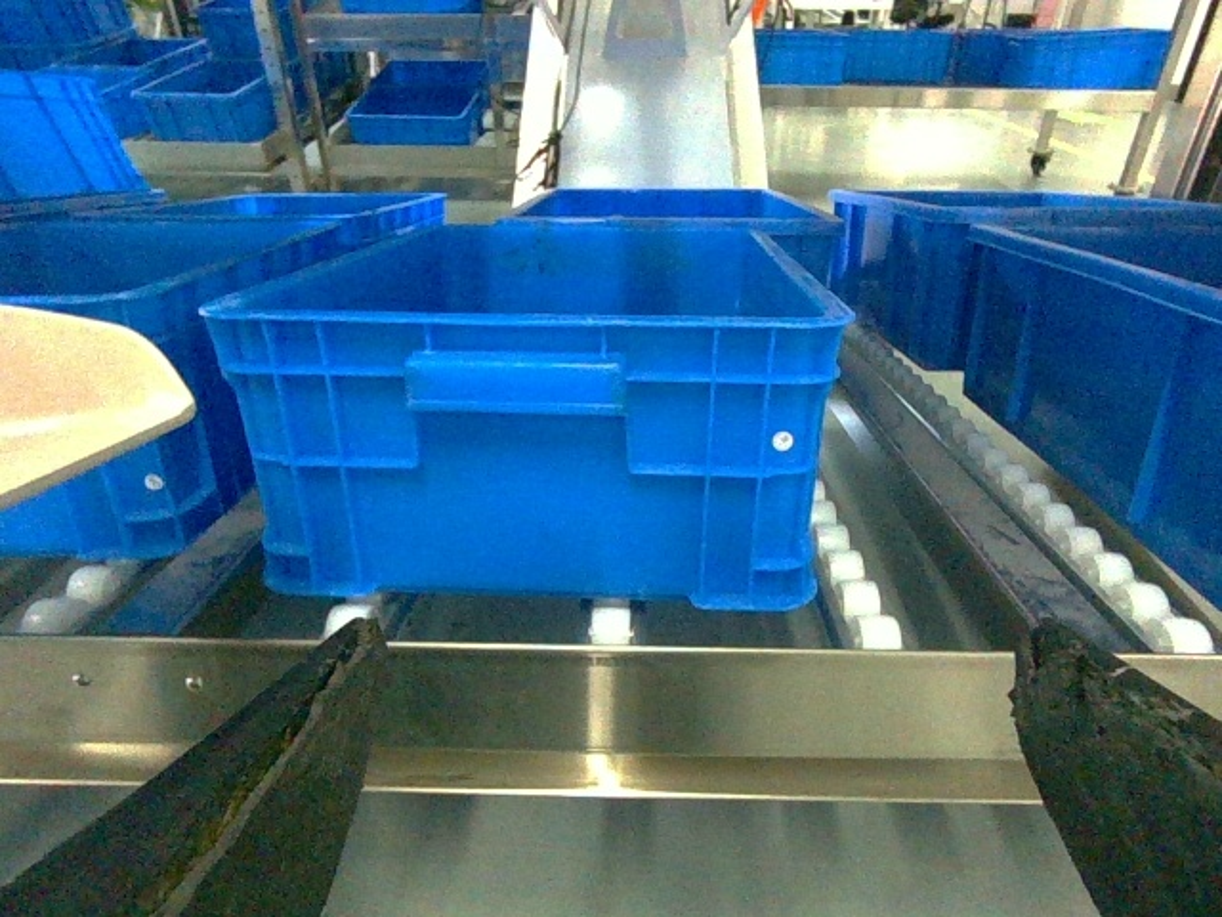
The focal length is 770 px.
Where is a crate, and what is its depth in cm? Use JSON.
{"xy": [548, 409], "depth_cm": 35.8}
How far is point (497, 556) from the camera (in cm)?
42.0
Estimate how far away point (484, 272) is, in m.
0.78
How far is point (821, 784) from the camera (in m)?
0.43
